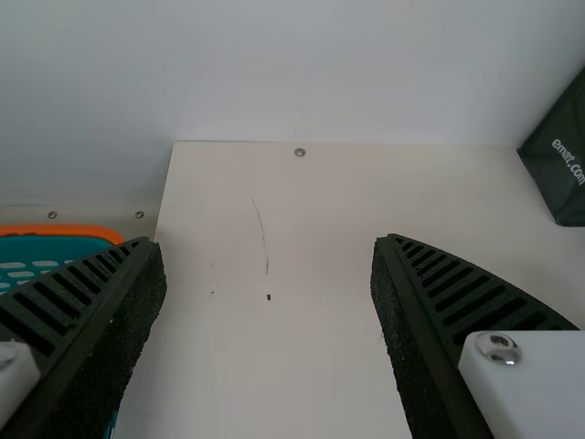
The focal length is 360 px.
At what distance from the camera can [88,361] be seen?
70mm

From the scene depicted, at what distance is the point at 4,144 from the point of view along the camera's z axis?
1.555ft

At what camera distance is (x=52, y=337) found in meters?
0.072

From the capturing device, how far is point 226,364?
32.7 cm

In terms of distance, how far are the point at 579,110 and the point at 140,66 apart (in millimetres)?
501

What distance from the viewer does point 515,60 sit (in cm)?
39.7

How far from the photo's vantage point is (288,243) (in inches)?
15.79

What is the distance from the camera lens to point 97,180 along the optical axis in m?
0.538

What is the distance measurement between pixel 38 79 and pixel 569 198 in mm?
632

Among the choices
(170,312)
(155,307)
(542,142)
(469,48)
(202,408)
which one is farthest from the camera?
(542,142)

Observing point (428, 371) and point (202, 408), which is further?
point (202, 408)

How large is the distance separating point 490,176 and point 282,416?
0.393 metres

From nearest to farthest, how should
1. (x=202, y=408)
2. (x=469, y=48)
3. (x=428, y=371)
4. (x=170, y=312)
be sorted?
(x=428, y=371)
(x=202, y=408)
(x=170, y=312)
(x=469, y=48)

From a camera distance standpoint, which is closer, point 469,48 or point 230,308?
point 230,308

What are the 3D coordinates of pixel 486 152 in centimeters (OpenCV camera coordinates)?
(27.4, -8.7, 49.9)

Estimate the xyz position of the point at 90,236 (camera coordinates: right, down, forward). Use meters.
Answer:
(-0.197, 0.022, 0.345)

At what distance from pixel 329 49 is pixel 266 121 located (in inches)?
4.75

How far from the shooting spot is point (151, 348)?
330mm

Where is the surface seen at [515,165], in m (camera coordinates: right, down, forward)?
(0.309, -0.067, 0.489)

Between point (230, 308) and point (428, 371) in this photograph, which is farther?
point (230, 308)

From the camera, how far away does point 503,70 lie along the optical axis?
40.7 centimetres

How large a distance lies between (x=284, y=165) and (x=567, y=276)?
0.353 m

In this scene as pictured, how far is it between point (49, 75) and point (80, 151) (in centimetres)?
11.8
